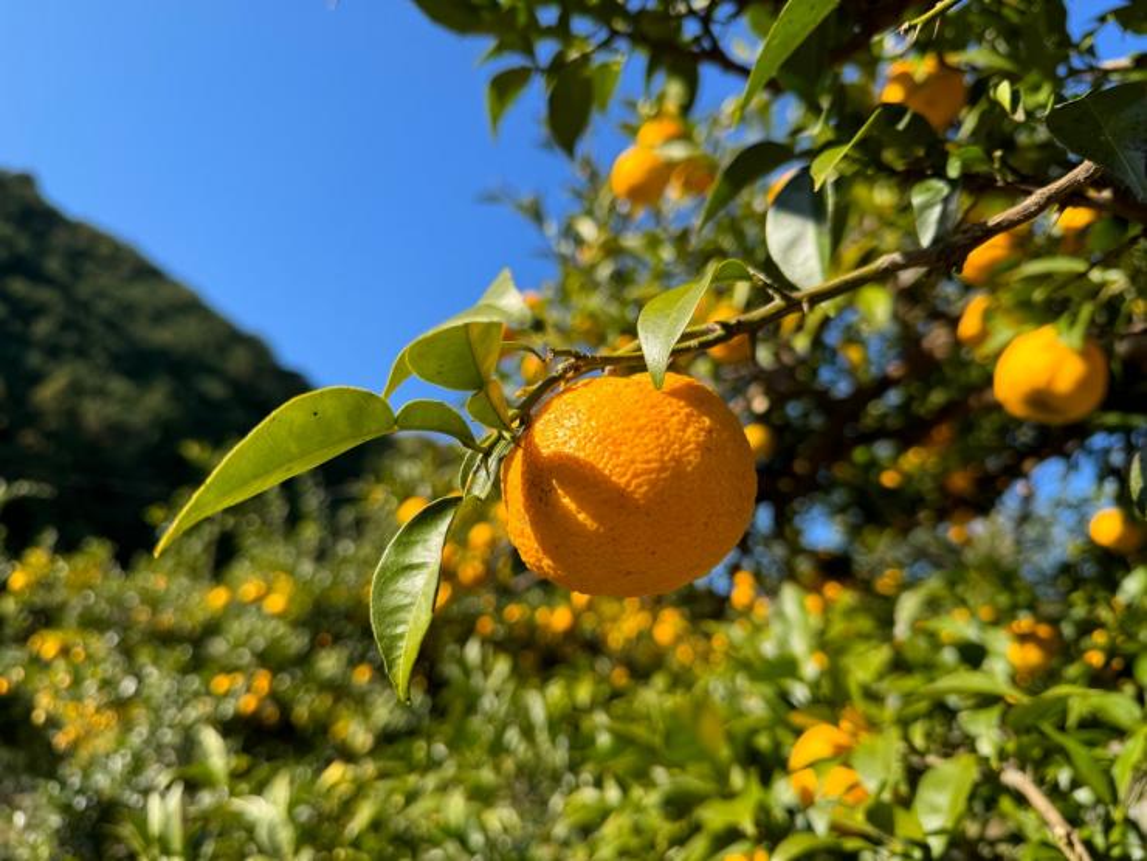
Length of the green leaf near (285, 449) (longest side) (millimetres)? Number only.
70

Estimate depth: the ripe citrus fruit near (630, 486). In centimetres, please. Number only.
34.3

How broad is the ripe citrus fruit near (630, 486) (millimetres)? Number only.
71

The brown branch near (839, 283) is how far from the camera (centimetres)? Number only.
34.6

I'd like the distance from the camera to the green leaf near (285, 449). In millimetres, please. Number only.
315

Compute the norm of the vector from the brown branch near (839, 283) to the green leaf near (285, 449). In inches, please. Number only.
6.3

